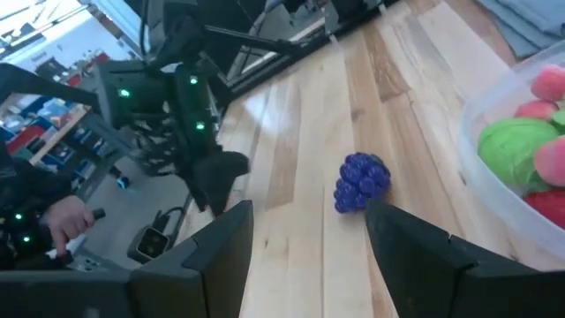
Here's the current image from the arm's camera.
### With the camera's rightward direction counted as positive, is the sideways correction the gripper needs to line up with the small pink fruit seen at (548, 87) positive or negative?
positive

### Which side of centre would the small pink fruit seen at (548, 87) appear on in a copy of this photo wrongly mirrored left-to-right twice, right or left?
right

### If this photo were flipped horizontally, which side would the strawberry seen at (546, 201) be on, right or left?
left

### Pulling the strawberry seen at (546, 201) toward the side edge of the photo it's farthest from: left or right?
left

